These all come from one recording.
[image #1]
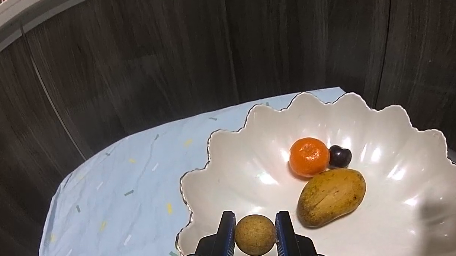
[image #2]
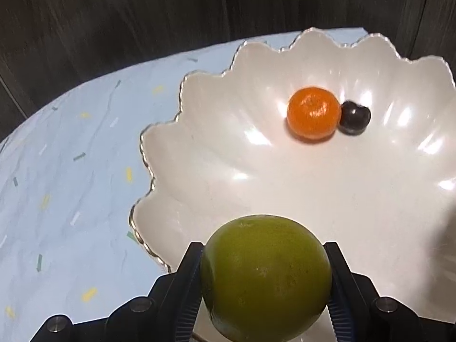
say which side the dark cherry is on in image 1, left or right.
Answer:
Right
